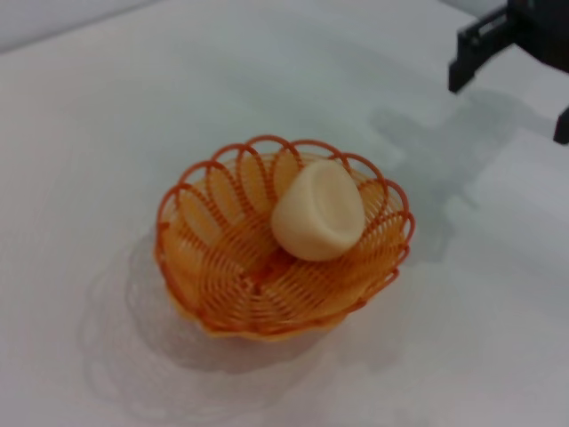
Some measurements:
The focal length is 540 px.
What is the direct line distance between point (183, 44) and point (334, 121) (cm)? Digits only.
16.5
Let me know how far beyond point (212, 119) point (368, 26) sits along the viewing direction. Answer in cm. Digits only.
23.2
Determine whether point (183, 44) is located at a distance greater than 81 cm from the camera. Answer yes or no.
no
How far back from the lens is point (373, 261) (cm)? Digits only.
33.1
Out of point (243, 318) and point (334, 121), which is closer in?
point (243, 318)
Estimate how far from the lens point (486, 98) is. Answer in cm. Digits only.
61.1
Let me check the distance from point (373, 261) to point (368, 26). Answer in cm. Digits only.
43.9
